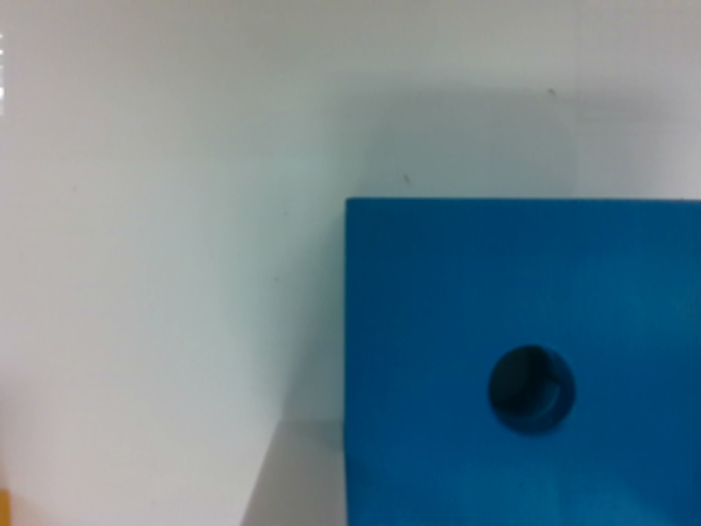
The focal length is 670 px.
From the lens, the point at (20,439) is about 5.9 inches away.
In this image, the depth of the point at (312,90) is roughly 5.9 inches.
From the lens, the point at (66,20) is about 5.8 inches away.
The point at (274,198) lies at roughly 5.9 inches from the camera.
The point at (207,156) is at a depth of 5.9 inches.
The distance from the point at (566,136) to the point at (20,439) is 5.5 inches.
